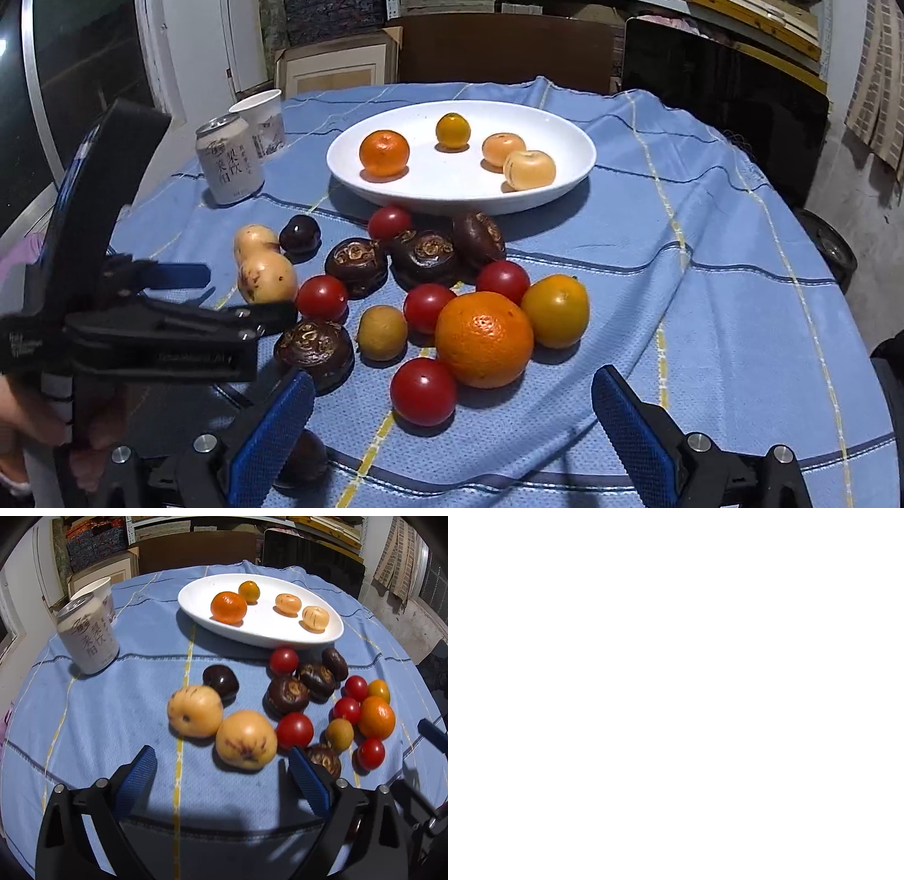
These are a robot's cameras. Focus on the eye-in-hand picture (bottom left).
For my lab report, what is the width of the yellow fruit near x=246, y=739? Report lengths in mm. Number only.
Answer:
40
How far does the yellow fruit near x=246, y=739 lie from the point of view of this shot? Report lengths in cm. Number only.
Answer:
9.6
